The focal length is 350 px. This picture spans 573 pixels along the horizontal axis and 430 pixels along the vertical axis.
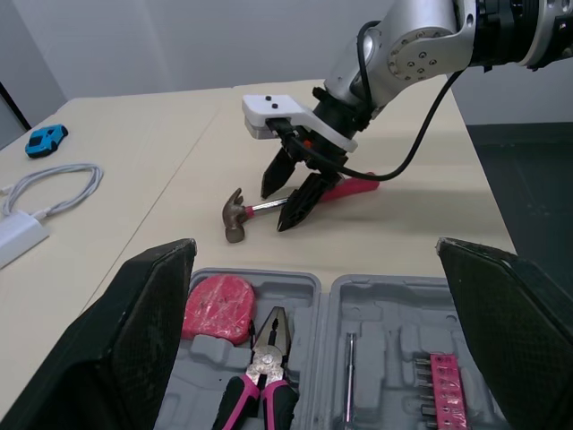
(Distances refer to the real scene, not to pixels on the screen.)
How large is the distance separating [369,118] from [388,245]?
122 mm

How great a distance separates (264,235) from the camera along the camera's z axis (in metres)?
0.372

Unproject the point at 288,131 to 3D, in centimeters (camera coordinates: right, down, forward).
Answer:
(0.1, -7.2, 30.1)

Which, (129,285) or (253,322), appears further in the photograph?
(253,322)

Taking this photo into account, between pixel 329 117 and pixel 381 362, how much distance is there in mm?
212

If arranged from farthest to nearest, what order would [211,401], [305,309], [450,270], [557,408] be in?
1. [305,309]
2. [211,401]
3. [450,270]
4. [557,408]

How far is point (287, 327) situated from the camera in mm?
267

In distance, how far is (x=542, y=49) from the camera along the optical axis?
9.99 inches

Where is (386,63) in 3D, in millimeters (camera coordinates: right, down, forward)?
(79, -123, 282)

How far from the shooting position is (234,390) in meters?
0.233

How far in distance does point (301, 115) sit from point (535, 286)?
0.268m

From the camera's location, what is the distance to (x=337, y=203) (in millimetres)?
392

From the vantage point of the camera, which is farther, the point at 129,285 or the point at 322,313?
the point at 322,313

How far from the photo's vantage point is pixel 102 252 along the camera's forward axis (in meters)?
0.390

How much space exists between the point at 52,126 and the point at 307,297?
61.7 cm

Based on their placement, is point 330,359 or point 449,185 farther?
point 449,185

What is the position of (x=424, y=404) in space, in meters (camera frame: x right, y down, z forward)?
(0.084, 0.116, 0.215)

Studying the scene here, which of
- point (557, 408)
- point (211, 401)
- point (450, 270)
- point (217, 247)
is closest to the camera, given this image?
point (557, 408)

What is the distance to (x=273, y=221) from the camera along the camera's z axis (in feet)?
1.265

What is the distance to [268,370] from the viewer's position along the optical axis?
0.794ft

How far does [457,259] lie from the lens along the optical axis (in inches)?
3.59
